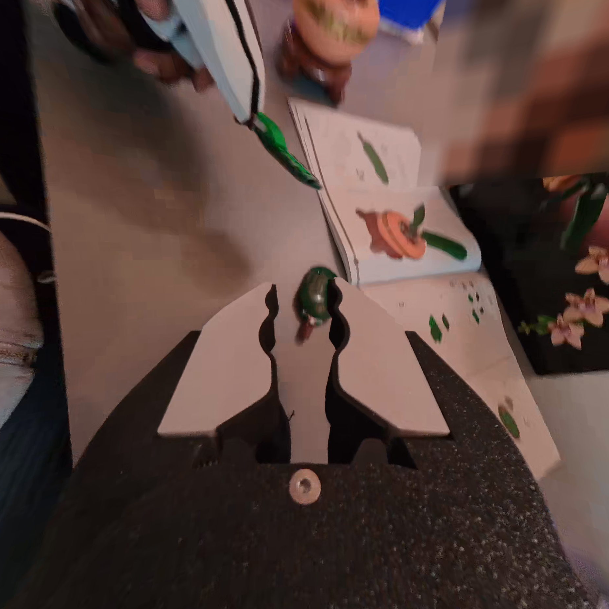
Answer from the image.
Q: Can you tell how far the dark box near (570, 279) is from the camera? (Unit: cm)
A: Approximately 24.1 cm.
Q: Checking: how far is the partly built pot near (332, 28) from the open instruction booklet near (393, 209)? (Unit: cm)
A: I get 16.0 cm.
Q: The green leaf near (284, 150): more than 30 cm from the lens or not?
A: no
